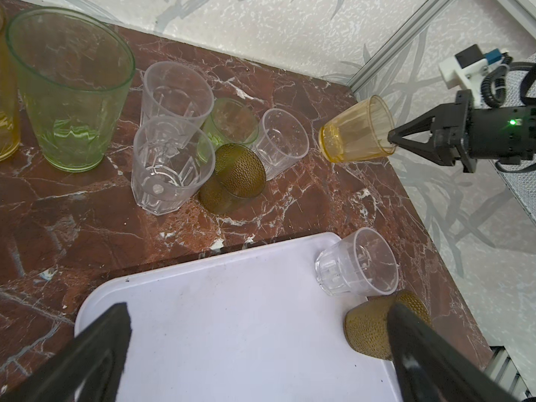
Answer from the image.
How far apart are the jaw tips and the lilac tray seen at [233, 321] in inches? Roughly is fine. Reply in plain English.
From the fingertips, the distance to the lilac tray seen at [233, 321] comes to 9 inches.

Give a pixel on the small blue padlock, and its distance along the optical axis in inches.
I don't see the small blue padlock anywhere in the frame.

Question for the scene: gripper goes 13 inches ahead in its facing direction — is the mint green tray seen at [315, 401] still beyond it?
This photo doesn't show any mint green tray.

